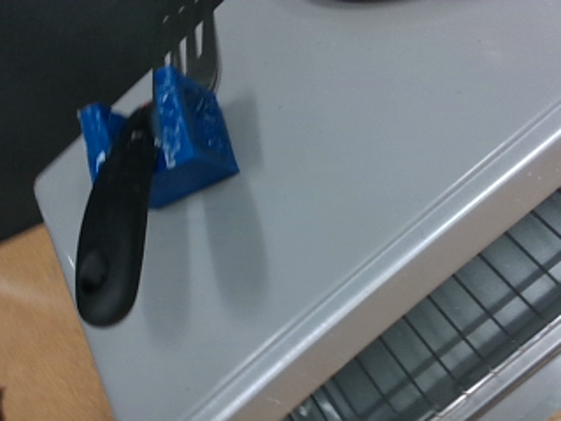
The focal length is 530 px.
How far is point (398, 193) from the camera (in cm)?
20.5
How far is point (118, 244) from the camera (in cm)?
17.6
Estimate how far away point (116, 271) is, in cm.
17.3
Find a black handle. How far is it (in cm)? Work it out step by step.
Location: (114, 223)
Endpoints: (85, 211), (146, 219)
Span in the image = √((146 - 85)² + (219 - 211)²) = 62 px
Actual span ≈ 2.3 cm
Distance = focal length · actual span / span in the image = 530 · 2.3 / 62 = 19.7 cm
